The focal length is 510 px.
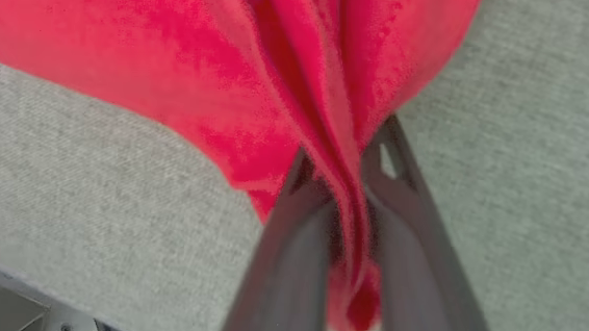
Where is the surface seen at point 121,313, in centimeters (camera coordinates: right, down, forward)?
(-5.3, 4.5, 17.0)

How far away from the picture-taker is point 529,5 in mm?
107

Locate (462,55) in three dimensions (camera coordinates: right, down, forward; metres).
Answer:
(0.039, -0.026, 0.114)

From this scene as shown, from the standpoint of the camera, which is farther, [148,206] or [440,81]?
[148,206]

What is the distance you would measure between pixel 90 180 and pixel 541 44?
0.127 m

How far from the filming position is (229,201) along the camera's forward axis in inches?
5.61

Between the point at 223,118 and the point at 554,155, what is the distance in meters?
0.082

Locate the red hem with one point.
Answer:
[352, 130]

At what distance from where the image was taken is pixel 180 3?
0.408ft

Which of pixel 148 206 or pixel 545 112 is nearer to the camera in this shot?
pixel 545 112

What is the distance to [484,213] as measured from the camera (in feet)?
0.412

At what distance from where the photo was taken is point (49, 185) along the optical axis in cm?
16.0

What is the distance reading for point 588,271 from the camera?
0.124 metres

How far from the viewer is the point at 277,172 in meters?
0.132

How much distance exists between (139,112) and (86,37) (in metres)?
0.023

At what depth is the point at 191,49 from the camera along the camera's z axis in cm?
12.7

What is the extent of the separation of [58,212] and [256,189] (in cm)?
6.7
